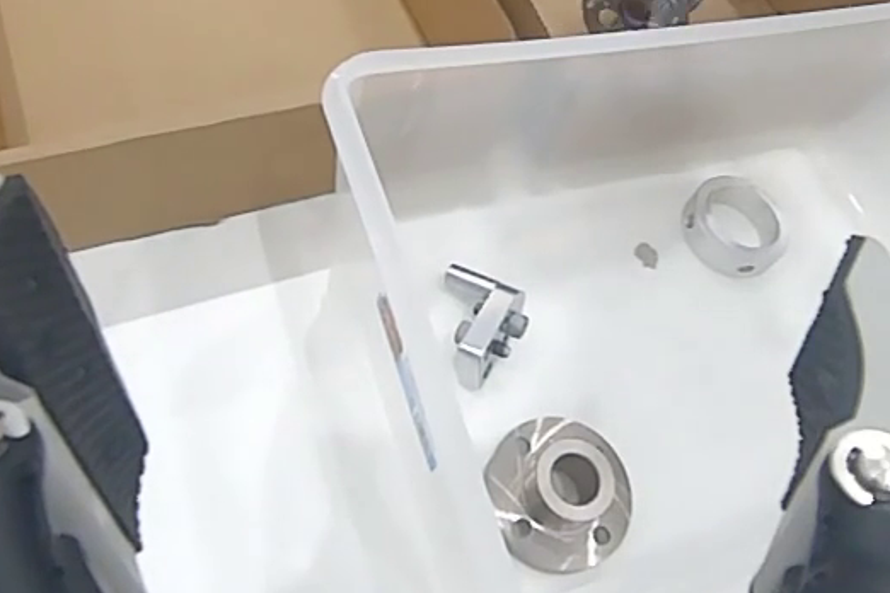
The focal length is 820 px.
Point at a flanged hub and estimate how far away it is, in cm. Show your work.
Position in the image: (558, 488)
Endpoints: (534, 419), (588, 570)
Span in pixels = sqrt((588 - 534)^2 + (570 - 419)^2) = 160 px
Physical span: about 5.7 cm
Depth = focal length * physical span / span in pixels = 820 * 5.7 / 160 = 29.2 cm
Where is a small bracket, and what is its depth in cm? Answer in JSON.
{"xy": [481, 326], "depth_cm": 33.3}
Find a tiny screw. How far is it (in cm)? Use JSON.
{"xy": [643, 254], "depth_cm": 38.2}
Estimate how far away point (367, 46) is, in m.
0.418
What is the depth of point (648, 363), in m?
0.352
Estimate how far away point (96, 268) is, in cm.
33.1
